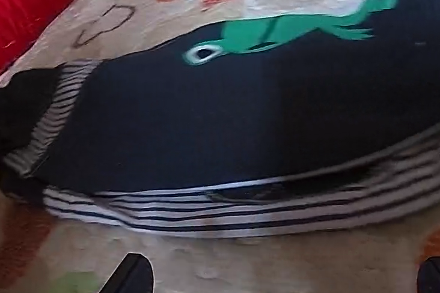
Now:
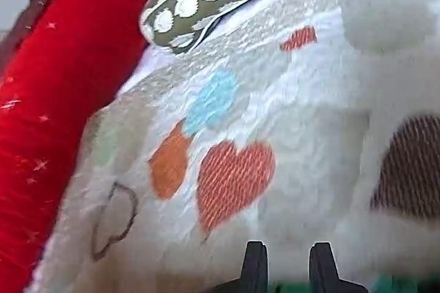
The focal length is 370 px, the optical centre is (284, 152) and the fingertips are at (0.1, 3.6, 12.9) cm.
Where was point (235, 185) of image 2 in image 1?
out of view
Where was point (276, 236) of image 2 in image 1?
[270, 5]
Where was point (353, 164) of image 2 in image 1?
out of view
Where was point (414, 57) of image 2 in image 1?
out of view
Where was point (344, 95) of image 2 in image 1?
out of view
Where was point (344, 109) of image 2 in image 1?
out of view
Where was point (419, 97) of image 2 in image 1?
out of view
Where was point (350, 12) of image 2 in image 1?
out of view
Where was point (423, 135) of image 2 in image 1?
out of view
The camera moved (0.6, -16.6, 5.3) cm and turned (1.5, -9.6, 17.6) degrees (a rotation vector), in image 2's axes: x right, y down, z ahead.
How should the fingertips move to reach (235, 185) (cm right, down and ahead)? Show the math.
Match in image 1: out of view, so can't triangulate
Estimated depth ≈ 28.8 cm
Right of the camera = (x - centre x) * depth / focal length = (235 - 284) * 28.8 / 370 = -3.8 cm
Down from the camera = (y - centre y) * depth / focal length = (185 - 152) * 28.8 / 370 = 2.6 cm
Offset = (right, down, depth) - fingertips = (-3.8, 2.6, 28.8) - (0.1, 3.6, 12.9) = (-3.9, -1.0, 15.9) cm
Between the fingers? no
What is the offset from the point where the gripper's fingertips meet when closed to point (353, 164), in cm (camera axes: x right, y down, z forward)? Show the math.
Match in image 1: out of view, so can't triangulate
Estimated depth ≈ 23.0 cm
Right of the camera = (x - centre x) * depth / focal length = (353 - 284) * 23.0 / 370 = 4.3 cm
Down from the camera = (y - centre y) * depth / focal length = (164 - 152) * 23.0 / 370 = 0.7 cm
Offset = (right, down, depth) - fingertips = (4.3, 0.7, 23.0) - (0.1, 3.6, 12.9) = (4.2, -2.9, 10.1) cm
Between the fingers? no
